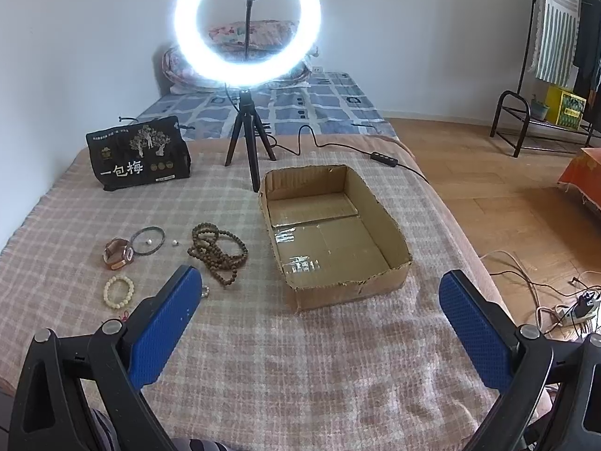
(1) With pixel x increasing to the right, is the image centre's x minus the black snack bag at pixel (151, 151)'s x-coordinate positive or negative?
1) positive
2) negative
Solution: 1
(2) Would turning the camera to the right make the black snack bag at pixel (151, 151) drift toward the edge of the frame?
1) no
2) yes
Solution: 2
